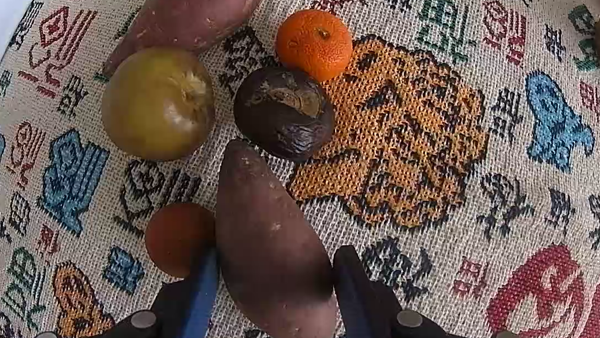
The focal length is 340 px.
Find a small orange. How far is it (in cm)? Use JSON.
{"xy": [313, 41], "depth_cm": 13.3}
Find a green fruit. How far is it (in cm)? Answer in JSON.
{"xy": [157, 103], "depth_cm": 11.5}
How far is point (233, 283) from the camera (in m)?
0.118
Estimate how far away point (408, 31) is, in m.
0.153
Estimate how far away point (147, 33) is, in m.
0.136
